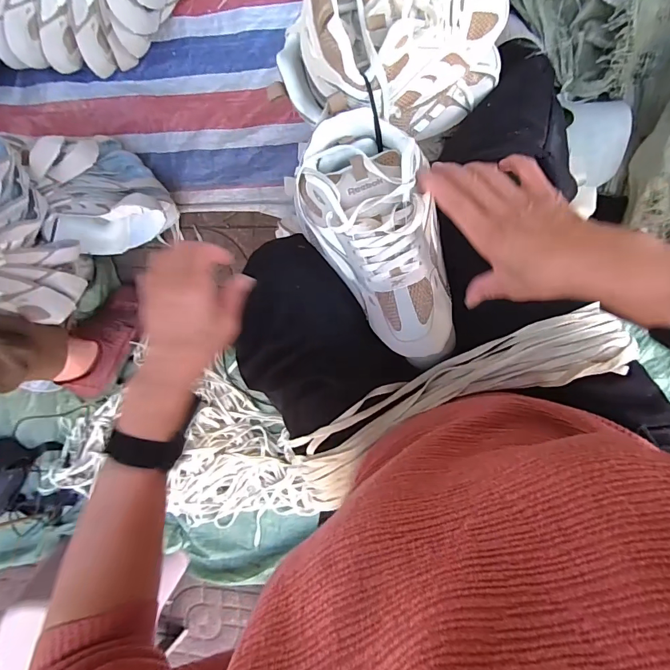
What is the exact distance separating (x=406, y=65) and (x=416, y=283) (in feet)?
0.692

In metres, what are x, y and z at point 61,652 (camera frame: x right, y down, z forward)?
(-0.181, 0.207, 0.295)

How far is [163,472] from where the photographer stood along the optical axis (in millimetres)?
360

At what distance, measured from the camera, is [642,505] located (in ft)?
0.673

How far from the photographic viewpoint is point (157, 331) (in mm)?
358

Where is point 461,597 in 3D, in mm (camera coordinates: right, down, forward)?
(57, 115, 197)

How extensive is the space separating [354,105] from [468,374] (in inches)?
11.64

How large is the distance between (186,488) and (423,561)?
28.83 inches

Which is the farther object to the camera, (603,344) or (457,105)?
(457,105)

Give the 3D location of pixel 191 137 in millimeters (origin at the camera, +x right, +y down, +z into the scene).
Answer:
(-293, -406, 788)

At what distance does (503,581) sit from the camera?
0.201 meters

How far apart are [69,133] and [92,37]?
8.07 inches

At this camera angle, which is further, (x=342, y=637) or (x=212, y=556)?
(x=212, y=556)

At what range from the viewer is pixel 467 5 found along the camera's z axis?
1.229 ft

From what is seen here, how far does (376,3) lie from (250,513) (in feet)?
2.969

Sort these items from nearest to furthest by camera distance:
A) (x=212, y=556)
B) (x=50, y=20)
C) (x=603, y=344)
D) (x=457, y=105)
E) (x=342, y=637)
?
(x=342, y=637)
(x=603, y=344)
(x=457, y=105)
(x=50, y=20)
(x=212, y=556)

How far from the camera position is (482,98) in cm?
46.8

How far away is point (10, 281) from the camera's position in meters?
0.649

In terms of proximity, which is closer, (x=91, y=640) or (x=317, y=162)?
(x=91, y=640)

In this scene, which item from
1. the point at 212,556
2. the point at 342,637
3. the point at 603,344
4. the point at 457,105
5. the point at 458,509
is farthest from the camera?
the point at 212,556

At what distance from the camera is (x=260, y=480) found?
2.850ft

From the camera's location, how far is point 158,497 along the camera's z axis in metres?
0.358

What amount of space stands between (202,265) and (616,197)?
71.8 cm
